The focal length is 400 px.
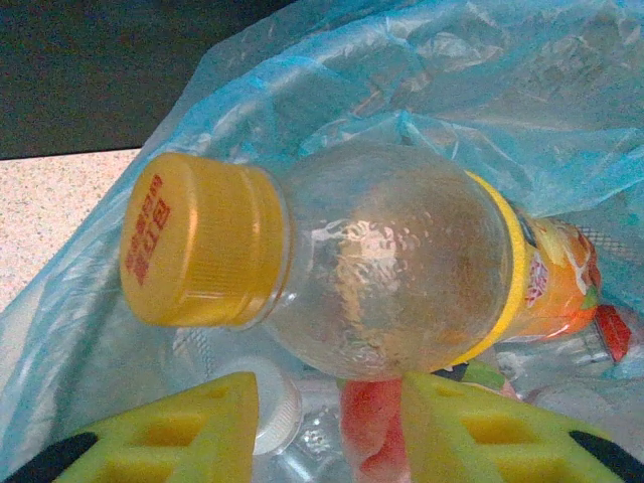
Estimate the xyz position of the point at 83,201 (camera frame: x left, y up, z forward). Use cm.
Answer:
(23.3, 4.2, 37.8)

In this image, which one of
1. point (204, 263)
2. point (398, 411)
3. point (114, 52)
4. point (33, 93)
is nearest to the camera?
point (204, 263)

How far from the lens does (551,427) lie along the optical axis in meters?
0.064

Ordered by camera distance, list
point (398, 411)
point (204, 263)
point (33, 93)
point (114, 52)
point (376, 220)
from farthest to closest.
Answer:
point (33, 93), point (114, 52), point (398, 411), point (376, 220), point (204, 263)

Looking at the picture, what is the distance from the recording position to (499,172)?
128mm

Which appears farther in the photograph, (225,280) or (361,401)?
(361,401)

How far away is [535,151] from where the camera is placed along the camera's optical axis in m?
0.126

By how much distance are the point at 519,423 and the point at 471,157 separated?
0.083m

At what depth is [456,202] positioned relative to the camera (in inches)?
3.75

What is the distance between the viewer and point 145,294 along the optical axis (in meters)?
0.064

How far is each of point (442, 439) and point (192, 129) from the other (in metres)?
0.077

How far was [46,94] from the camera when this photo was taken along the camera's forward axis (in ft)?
1.041

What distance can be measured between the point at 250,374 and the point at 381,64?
3.22 inches

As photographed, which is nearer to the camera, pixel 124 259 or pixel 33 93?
pixel 124 259

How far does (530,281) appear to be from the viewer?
4.69 inches

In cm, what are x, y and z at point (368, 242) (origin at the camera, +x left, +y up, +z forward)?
(-0.9, 0.1, 8.0)

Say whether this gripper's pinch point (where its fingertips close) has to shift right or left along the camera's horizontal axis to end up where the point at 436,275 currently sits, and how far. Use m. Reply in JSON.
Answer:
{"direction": "right", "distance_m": 0.024}

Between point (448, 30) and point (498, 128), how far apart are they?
0.121ft

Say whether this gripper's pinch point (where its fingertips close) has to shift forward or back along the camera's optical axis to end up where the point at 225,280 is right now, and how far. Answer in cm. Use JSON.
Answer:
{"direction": "back", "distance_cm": 2.8}

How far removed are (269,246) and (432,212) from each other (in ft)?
0.129

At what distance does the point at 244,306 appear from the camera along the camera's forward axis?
0.231ft

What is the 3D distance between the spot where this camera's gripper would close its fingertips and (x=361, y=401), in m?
0.041

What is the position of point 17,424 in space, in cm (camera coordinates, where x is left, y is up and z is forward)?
(5.4, -3.1, 6.8)

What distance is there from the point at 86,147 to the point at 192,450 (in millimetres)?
413

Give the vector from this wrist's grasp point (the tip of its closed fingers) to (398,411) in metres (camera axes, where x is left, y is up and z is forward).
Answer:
(-0.022, -0.017, 0.030)

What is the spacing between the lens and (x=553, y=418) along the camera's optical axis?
0.067 m

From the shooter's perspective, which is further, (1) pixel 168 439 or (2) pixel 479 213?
(2) pixel 479 213
